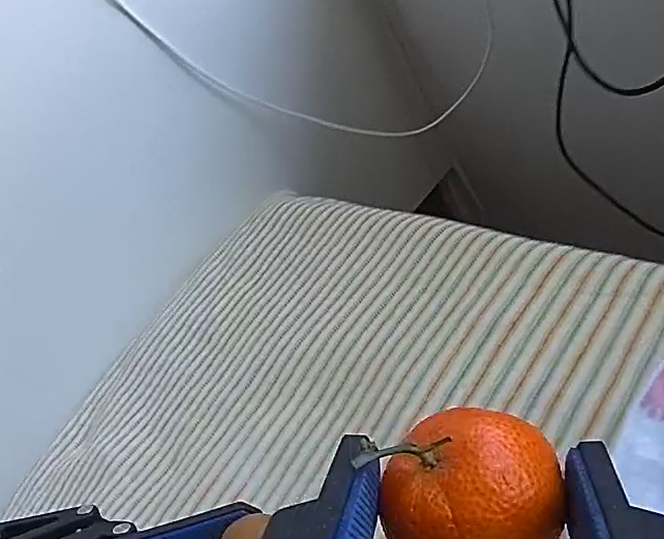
**Guess how far the small stemmed orange mandarin at (474, 514) is from the lens. (Unit: millimeters) Return JSON.**
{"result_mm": 100}

**I need the actual distance from the small stemmed orange mandarin at (474, 514) to point (550, 317), not the on-screen one. (Unit: millimeters) Return JSON.**
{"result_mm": 198}

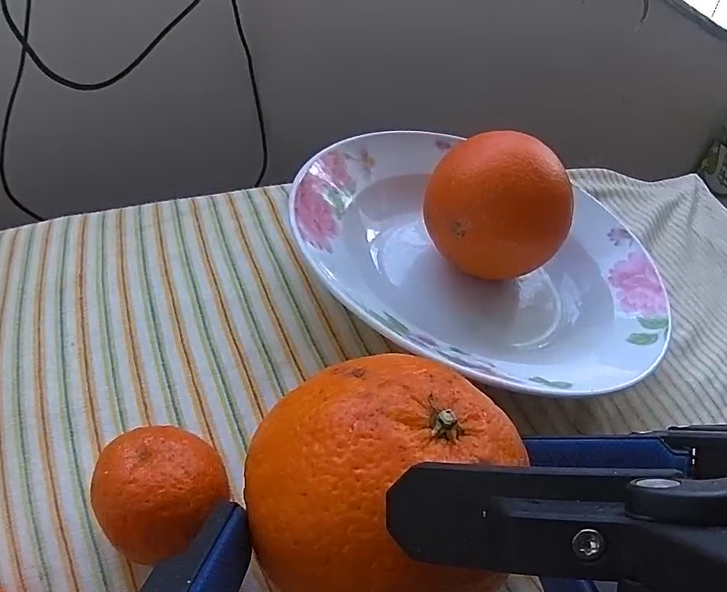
**Guess how far the big orange at (376, 490) is from the lens. (Unit: millimeters) Return JSON.**
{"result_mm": 93}

**I need the actual distance from the big orange at (376, 490) to the flowered plate at (566, 358), not the on-screen one. (Unit: millimeters) Return JSON.**
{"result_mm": 129}

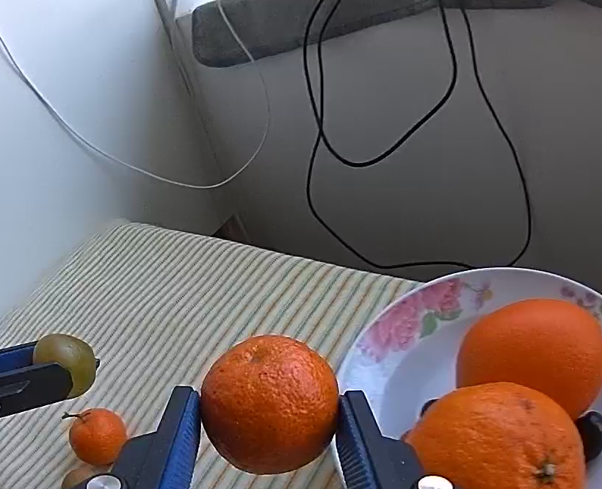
**Guess how far the pebbly-skinned orange at (269, 404) is from the lens. (Unit: millimeters) Return JSON.**
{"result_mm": 102}

**I need the actual distance from the pebbly-skinned orange at (269, 404) to point (272, 73), not the on-screen one. (Unit: millimeters) Return JSON.**
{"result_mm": 460}

